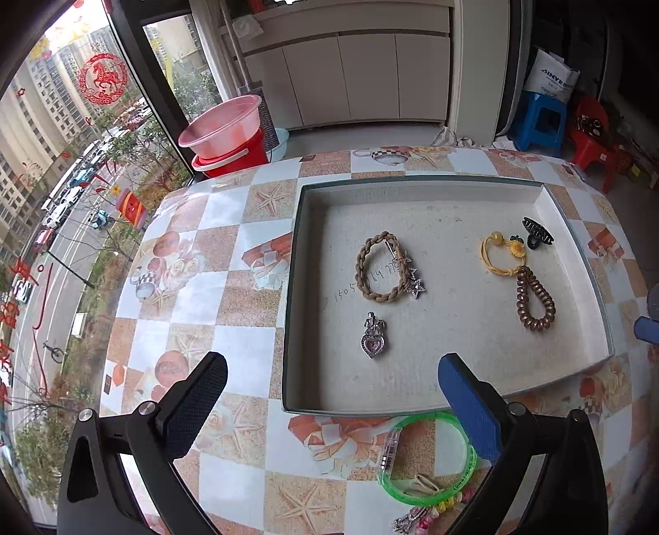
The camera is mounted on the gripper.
I want to know how far the red bucket near (x=240, y=156) is from the grey tray near (x=412, y=185). In inches, please.
34.1 inches
i need the depth for the heart pendant near (x=373, y=342)
In inches, please.
7.4 inches
Please tell me the depth of the checkered starfish cloth near (x=230, y=288) as seen from the camera. In inches, please.
9.7 inches
Say which is nearer to the lens: the red bucket near (x=240, y=156) or the grey tray near (x=412, y=185).
the grey tray
Check whether point (x=158, y=267) lies at a greater depth than the star clip near (x=410, y=274). Answer yes or no.
yes
How far is point (x=175, y=247) from me, looking through this camera? In inches, please.
11.4 inches
how far apart the checkered starfish cloth near (x=230, y=288) and the star clip near (x=410, y=274)
In inches, please.
6.9 inches
How far is point (x=173, y=321) beyond point (x=515, y=291) as seen from the camera? In inches, please.
1.9 inches
